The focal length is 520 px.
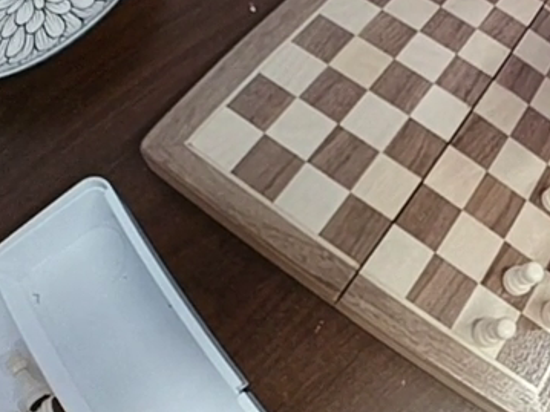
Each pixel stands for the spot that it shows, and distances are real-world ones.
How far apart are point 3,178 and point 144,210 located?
10.6cm

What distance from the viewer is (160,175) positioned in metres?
0.31

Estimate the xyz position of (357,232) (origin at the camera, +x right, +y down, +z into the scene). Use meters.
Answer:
(0.044, 0.014, 0.272)

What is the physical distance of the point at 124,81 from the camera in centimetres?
33.7

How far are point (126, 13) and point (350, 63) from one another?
0.17 metres

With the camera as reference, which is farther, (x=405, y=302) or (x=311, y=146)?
(x=311, y=146)

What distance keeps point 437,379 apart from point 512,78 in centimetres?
19.6

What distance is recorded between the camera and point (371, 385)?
268 millimetres

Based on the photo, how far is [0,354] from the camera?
0.27 m

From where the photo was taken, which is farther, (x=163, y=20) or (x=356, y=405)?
(x=163, y=20)

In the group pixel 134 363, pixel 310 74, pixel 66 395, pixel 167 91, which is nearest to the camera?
pixel 66 395

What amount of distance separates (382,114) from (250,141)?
0.08 metres

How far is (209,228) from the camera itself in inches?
11.86

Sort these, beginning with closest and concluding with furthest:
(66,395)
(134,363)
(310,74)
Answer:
(66,395) < (134,363) < (310,74)

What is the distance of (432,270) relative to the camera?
263mm

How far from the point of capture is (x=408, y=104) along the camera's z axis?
0.30 meters

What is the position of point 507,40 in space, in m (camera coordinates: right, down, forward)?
(0.157, -0.115, 0.315)

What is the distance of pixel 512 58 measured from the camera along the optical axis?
31.0 cm

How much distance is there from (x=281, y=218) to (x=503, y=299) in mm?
129

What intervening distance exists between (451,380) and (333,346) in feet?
0.22

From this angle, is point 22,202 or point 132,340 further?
point 22,202

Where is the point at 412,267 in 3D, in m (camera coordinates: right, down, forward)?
(0.072, 0.033, 0.264)

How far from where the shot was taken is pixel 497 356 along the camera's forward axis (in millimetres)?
247
